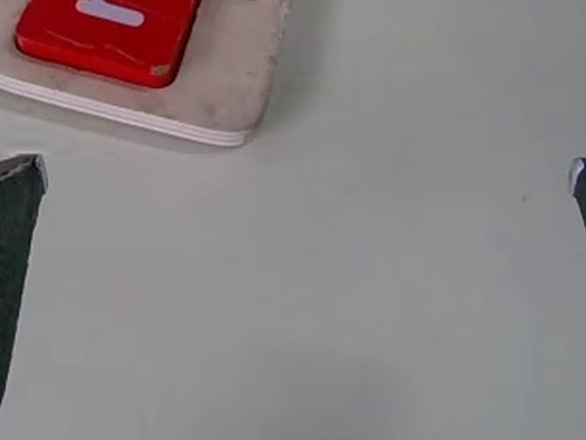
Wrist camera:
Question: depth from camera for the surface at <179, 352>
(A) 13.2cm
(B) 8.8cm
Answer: A

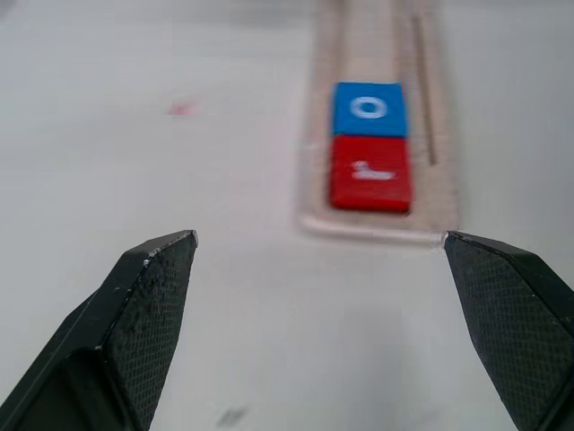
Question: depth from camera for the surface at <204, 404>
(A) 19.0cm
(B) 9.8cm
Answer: B

